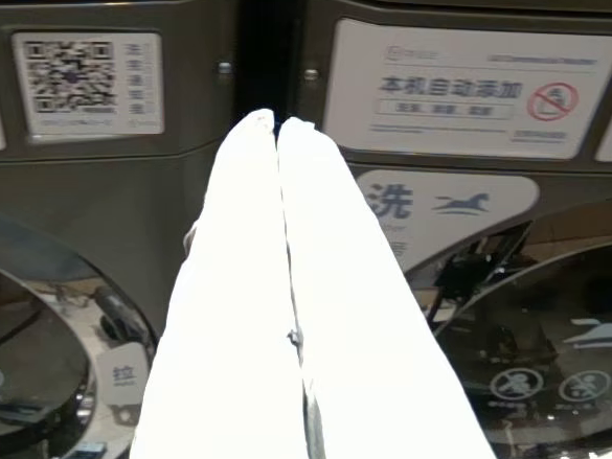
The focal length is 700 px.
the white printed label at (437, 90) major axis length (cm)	19.2
